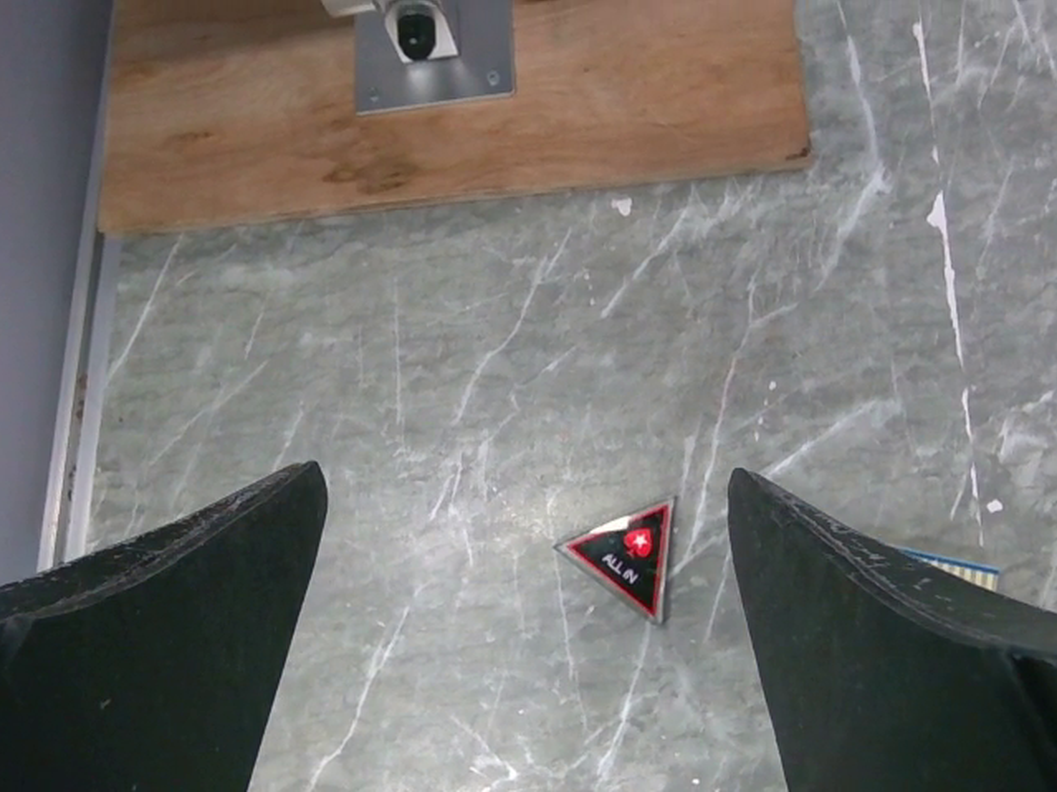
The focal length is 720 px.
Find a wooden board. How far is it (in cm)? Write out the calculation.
Location: (659, 80)
Opposite edges: (108, 116), (804, 116)
Size in pixels = 804 - 108 = 696 px
Real size ≈ 44.0 cm
Depth = focal length * real size / size in pixels = 720 * 44.0 / 696 = 45.5 cm
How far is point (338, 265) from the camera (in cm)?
43.8
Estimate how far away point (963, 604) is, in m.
0.079
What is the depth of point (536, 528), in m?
0.393
